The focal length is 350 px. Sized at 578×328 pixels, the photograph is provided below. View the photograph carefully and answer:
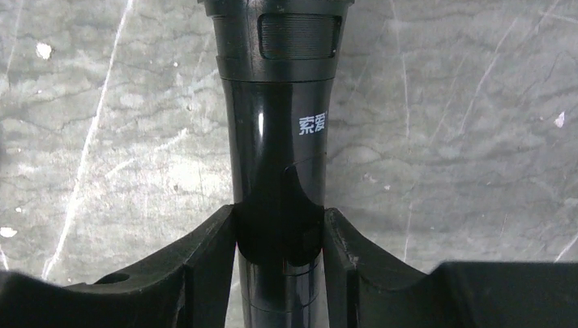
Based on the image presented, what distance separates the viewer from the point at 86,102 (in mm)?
156

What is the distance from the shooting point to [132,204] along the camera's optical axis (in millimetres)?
170

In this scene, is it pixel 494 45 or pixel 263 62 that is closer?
pixel 263 62

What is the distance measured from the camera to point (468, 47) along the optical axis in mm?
143

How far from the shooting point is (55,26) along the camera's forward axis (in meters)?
0.15

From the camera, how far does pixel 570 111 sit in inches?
5.88

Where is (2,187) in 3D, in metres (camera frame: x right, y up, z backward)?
(-0.138, -0.011, -0.170)

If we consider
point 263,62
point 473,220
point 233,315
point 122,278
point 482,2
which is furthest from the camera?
point 233,315

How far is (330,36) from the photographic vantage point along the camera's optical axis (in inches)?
4.29

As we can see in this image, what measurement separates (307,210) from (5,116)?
143 mm

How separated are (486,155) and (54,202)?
0.673 ft

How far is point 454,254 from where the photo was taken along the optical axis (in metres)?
0.17

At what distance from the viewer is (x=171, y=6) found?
0.14 meters

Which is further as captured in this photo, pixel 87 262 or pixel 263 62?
pixel 87 262

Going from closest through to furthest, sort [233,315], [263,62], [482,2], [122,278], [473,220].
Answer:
[122,278], [263,62], [482,2], [473,220], [233,315]

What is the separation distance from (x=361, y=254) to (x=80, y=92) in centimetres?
13.8

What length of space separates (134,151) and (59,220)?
5.6 centimetres

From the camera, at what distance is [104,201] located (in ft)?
0.56

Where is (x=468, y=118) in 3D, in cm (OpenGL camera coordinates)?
(7.9, 2.0, -15.2)

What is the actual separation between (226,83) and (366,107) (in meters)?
0.06

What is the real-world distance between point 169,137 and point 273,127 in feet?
0.22

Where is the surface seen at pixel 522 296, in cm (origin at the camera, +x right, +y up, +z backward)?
(2.2, -1.2, -3.2)

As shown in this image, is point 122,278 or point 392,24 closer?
point 122,278
